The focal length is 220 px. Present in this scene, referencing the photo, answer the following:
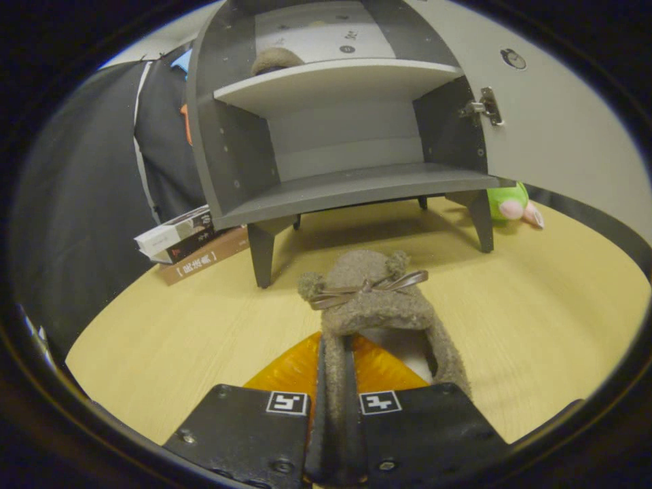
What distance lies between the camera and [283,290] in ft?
0.937

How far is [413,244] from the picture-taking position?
0.324m

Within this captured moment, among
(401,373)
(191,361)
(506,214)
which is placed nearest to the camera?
(401,373)

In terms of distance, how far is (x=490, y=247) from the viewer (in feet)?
0.796

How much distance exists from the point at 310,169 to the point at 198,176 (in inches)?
20.26

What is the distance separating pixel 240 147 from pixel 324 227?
0.261 metres

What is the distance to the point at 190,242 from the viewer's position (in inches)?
17.09

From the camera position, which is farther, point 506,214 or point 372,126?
point 372,126

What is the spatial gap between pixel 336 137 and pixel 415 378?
1.700 feet

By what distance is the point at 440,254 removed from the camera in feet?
0.926

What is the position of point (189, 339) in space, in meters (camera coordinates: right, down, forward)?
(-0.173, 0.136, 0.208)

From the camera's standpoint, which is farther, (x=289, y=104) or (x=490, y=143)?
(x=289, y=104)

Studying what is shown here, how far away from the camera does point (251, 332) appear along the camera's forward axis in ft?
0.705

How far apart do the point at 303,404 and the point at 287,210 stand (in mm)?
196

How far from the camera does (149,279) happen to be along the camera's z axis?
0.425 meters

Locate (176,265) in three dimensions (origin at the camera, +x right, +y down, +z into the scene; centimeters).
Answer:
(-32.7, 5.1, 39.3)

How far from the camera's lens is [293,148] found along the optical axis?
18.31 inches
